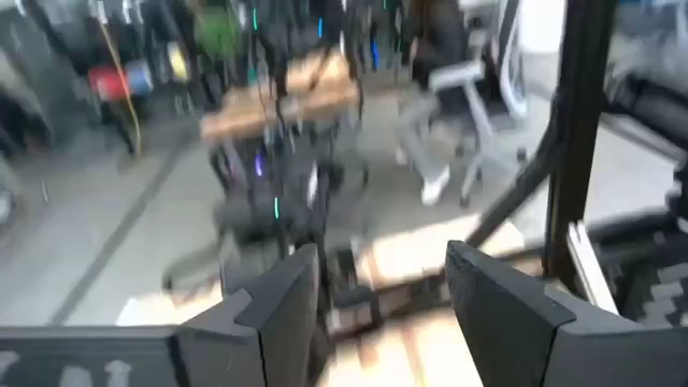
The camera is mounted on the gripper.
Prompt: When you look at this photo, can you tell me which of the two, the spot at (425, 129) or the spot at (310, 249), is positioned farther away from the camera that took it?
Response: The spot at (425, 129).

Prompt: What's the camera's distance to the spot at (434, 198)? In meters, please.
Response: 2.04 metres.

Prompt: How far off is the spot at (31, 286) from whoever took this picture? In meters, please.
Response: 2.27 metres.

Prompt: Camera distance of the spot at (10, 233)? In meters, please.
Response: 2.88 metres.

Prompt: what depth is the spot at (391, 253) at
In meters, please.
Response: 0.69 metres.

